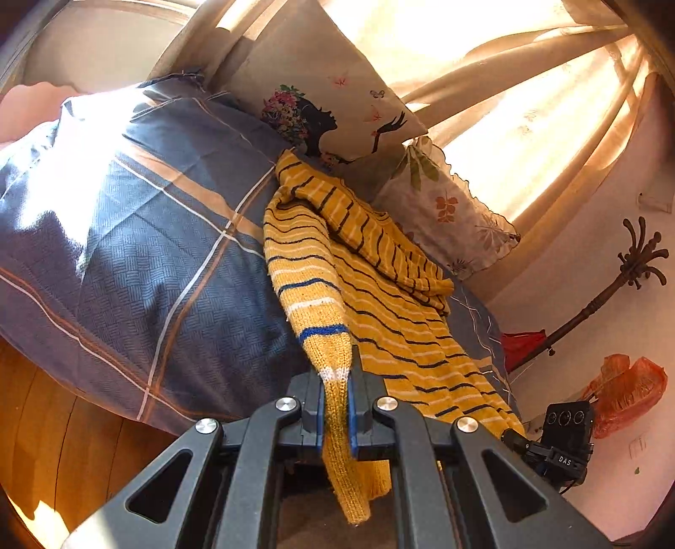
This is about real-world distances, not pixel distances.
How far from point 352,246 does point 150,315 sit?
0.29 meters

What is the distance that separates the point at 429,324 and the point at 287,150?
15.80 inches

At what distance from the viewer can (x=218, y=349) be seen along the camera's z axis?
0.553ft

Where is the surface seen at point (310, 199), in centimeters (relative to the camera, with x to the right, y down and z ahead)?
(-3.7, -12.0, 35.2)

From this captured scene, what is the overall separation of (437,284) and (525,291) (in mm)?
841

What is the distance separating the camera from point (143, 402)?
0.418ft

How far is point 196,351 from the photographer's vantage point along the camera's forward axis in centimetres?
15.8

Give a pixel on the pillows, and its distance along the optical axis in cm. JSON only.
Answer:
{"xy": [338, 85], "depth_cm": 37.5}

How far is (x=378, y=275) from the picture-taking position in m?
0.39

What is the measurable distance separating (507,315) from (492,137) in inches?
34.75

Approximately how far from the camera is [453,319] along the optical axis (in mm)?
559

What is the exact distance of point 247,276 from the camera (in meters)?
0.22

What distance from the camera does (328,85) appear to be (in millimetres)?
374

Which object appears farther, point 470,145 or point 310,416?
point 470,145

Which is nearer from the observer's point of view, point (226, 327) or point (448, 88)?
point (226, 327)

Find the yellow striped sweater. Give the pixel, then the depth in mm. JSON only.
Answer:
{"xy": [371, 296], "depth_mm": 321}

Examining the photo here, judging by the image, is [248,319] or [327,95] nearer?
[248,319]

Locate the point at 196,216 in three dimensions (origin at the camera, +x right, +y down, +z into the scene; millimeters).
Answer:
(-138, -66, 223)

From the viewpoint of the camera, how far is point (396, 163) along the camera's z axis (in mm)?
585
